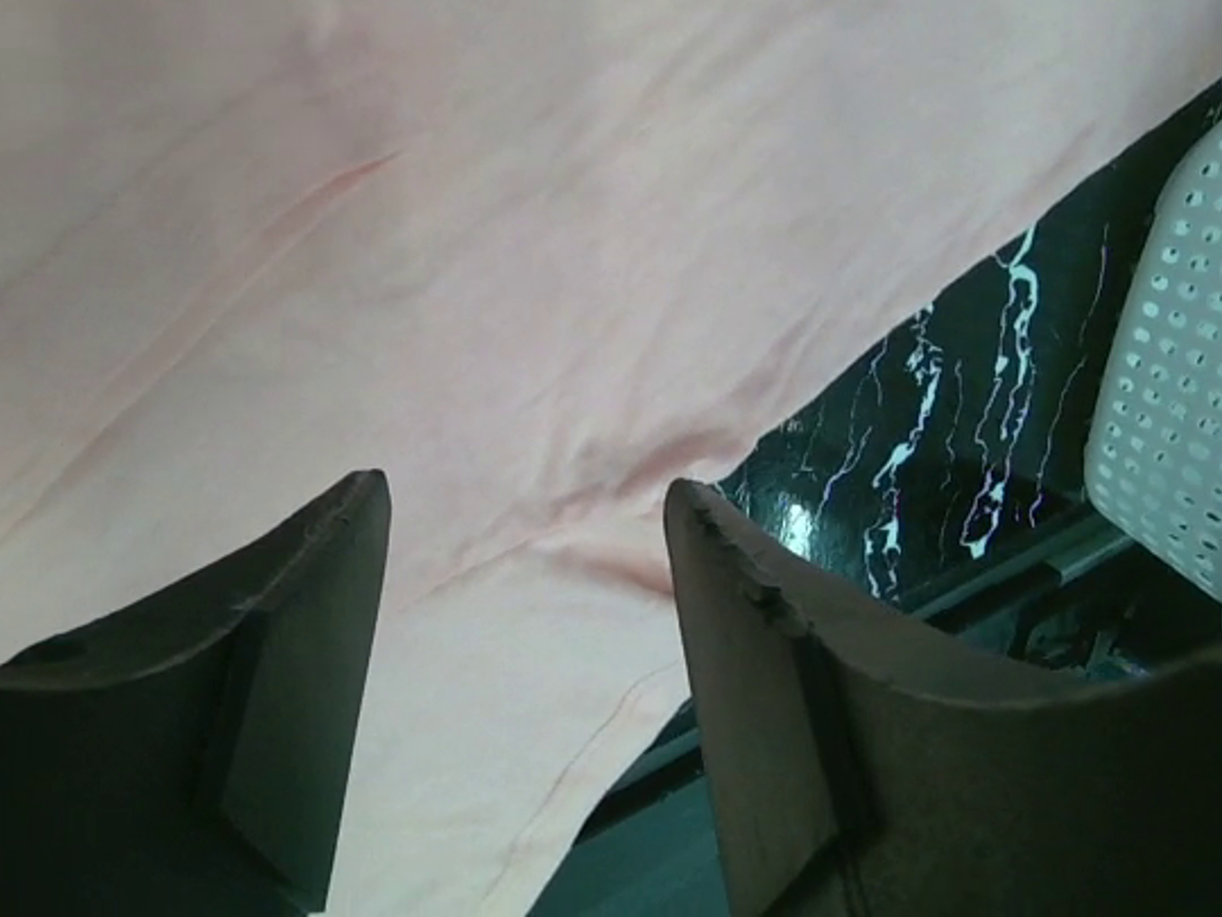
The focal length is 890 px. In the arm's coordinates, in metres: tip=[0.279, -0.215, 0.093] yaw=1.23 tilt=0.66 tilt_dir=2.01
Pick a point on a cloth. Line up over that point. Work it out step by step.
Cloth: pixel (492, 168)
Going straight down, the gripper lands at: (373, 344)
Error right in the picture ≈ 0.032 m
Error up in the picture ≈ 0.040 m
Picture right, in the arm's axes = (cos(yaw), sin(yaw)) = (cos(1.23), sin(1.23)) = (0.334, 0.942)
Picture up, in the arm's axes = (-sin(yaw), cos(yaw)) = (-0.942, 0.334)
Move = error right * picture right + error up * picture up = 0.032 * (0.334, 0.942) + 0.040 * (-0.942, 0.334) = (-0.027, 0.044) m
Goal = tip + move = (0.279, -0.215) + (-0.027, 0.044) = (0.252, -0.171) m
Length of the move = sqrt((-0.027)^2 + 0.044^2) = 0.052 m
Lined up to begin with (within 0.02 m)? 0.052 >= 0.02, so no
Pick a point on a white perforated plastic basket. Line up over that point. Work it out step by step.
White perforated plastic basket: pixel (1175, 424)
Going straight down, the gripper lands at: (373, 344)
Error right in the picture ≈ 0.305 m
Error up in the picture ≈ -0.072 m
Picture right, in the arm's axes = (cos(yaw), sin(yaw)) = (cos(1.23), sin(1.23)) = (0.334, 0.942)
Picture up, in the arm's axes = (-sin(yaw), cos(yaw)) = (-0.942, 0.334)
Move = error right * picture right + error up * picture up = 0.305 * (0.334, 0.942) + (-0.072) * (-0.942, 0.334) = (0.170, 0.263) m
Goal = tip + move = (0.279, -0.215) + (0.170, 0.263) = (0.449, 0.048) m
Length of the move = sqrt(0.170^2 + 0.263^2) = 0.313 m
Lined up to begin with (within 0.02 m)? 0.313 >= 0.02, so no
